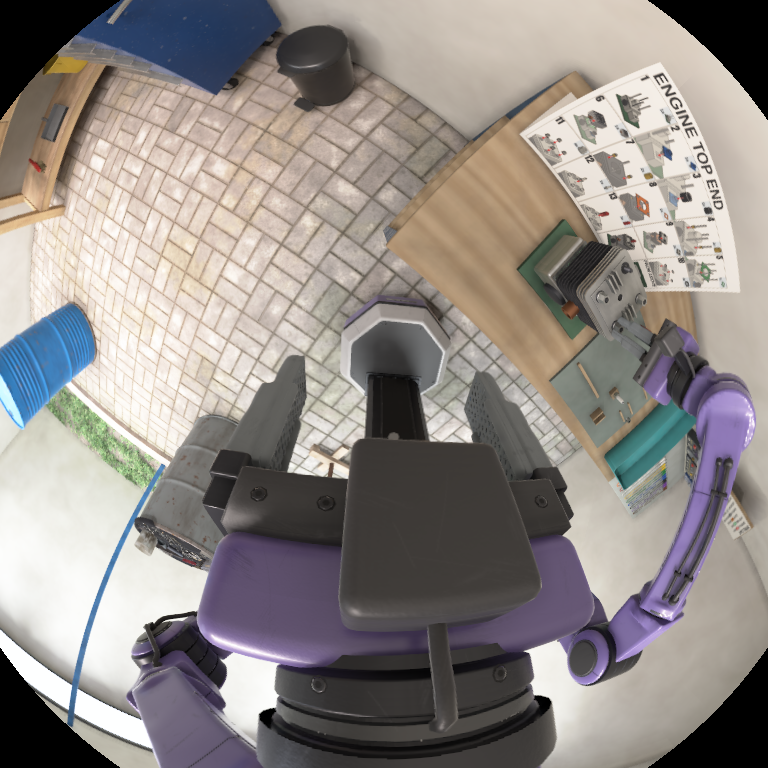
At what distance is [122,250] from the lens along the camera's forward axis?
1028 millimetres

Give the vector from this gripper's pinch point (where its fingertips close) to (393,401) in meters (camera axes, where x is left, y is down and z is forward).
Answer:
(-0.034, 0.068, 0.936)

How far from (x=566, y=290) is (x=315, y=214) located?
3.667 ft

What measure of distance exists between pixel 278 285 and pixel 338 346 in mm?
445

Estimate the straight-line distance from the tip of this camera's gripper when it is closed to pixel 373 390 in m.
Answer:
0.987

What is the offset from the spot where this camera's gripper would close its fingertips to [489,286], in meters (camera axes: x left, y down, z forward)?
(-0.196, -0.184, 0.324)

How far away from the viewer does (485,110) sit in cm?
58.2

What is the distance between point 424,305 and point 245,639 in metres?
1.224

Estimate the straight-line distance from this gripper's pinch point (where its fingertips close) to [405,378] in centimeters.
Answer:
109.0

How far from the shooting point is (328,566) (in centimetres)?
5.0

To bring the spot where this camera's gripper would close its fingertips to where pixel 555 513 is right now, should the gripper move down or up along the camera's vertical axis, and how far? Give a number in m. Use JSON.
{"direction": "down", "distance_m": 0.038}

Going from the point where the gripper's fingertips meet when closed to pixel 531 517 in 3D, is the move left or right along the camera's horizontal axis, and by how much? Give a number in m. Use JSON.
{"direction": "right", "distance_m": 0.038}

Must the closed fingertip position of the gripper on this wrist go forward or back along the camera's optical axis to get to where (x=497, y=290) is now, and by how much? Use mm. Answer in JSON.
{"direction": "forward", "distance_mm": 327}

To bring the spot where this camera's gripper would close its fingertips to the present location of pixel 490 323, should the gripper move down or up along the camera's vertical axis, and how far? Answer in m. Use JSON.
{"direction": "up", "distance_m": 0.121}

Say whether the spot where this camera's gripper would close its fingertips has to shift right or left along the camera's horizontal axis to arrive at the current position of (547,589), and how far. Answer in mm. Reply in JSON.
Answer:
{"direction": "right", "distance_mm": 35}

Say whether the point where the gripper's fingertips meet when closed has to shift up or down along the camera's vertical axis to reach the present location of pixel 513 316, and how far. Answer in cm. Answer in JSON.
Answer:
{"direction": "up", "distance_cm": 13.6}

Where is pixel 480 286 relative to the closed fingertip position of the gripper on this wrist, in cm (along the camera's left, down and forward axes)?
(-17.7, -18.2, 32.4)

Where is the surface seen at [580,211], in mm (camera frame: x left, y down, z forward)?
(-386, -339, 382)

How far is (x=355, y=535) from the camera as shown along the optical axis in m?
0.038

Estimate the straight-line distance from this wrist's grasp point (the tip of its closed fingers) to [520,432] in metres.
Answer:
0.077
